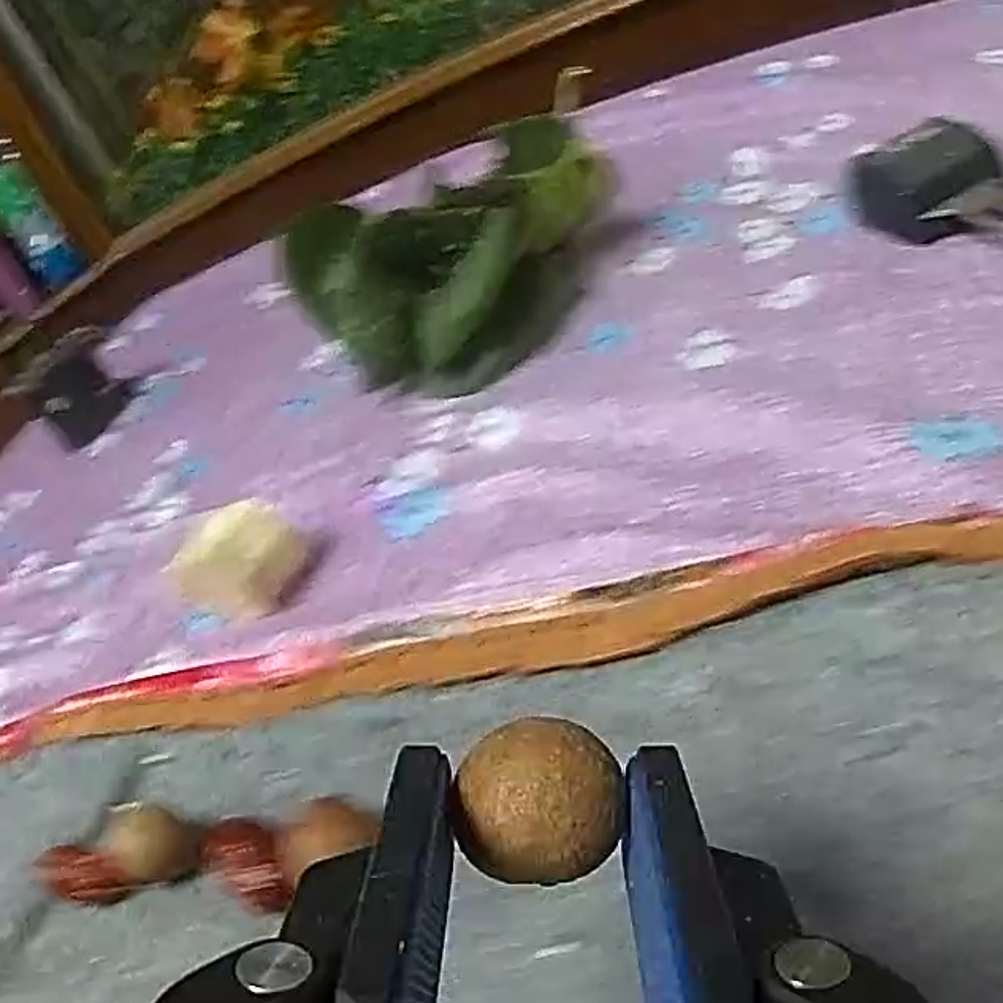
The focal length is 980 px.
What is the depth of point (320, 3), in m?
1.26
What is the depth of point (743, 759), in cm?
18.9
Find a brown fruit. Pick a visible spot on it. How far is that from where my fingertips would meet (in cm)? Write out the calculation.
Where the fingertips would meet: at (525, 803), depth ≈ 12.9 cm
Brown fruit: at (541, 791), depth ≈ 11.1 cm
Forward = object depth - fingertip depth = 11.1 - 12.9 = -1.8 cm
Right of the fingertips ≈ 0.2 cm
Down from the fingertips ≈ -0.7 cm
Straight-line distance = sqrt(forward^2 + right^2 + down^2) = sqrt((-1.8)^2 + 0.2^2 + (-0.7)^2) = 1.9 cm
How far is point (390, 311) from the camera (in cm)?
39.6
